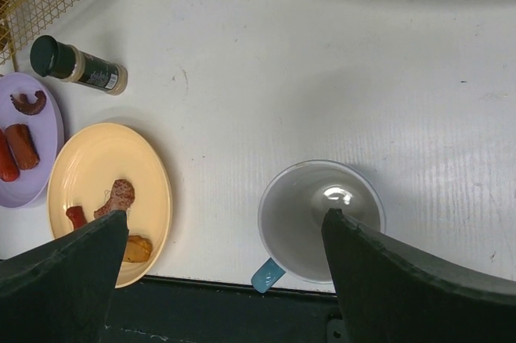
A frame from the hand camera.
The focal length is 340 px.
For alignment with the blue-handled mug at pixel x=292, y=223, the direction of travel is right.
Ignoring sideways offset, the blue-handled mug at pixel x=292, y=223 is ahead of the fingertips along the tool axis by 6.3cm.
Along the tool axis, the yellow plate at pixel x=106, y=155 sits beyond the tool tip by 21.5cm.
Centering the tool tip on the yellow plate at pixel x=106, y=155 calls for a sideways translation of 15.5cm left.
